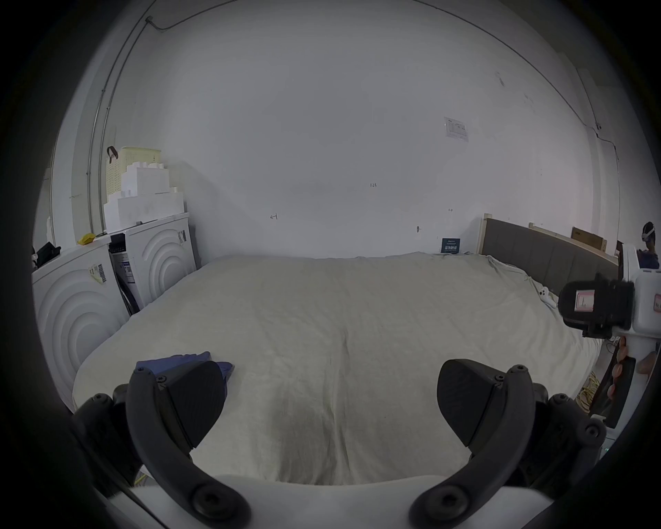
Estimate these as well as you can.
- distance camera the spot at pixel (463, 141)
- Somewhere near 1060 millimeters.
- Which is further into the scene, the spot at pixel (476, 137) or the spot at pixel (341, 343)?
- The spot at pixel (476, 137) is further.
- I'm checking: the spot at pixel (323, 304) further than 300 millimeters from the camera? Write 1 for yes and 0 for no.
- 1
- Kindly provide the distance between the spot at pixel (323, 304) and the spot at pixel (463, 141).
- 1545 millimeters or so.
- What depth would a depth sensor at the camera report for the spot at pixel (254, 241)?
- Estimated at 1262 millimeters.
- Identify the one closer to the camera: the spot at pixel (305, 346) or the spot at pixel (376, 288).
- The spot at pixel (305, 346) is closest.
